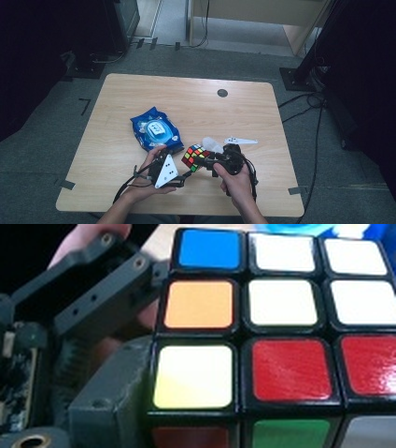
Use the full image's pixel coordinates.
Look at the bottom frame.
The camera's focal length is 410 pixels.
1. how far away is the surface at 110,339 from the camera in this shot
Report lengths in inches. Leave out the unit.
7.1
2. Along the viewing direction, how far away is the cube at 283,377? Report lengths in inches. Leave out the unit.
3.2
3. depth of the surface at 55,379
Report lengths in inches. Leave out the unit.
6.9
4. Which of the surface at 232,242 and the surface at 12,336 is at the front, depth-wise?
surface at 232,242
5. The surface at 121,330: more than 4 inches from the lens or not? Yes or no?
yes
6. dist the cube at 283,377 to the surface at 223,243? Report lengths in inches. Leave out the unit.
1.9
7. Depth reading at the surface at 223,243? Report lengths in inches. Leave out the unit.
4.5
8. what depth is the surface at 112,343 at
Report lengths in inches. Leave out the unit.
7.3
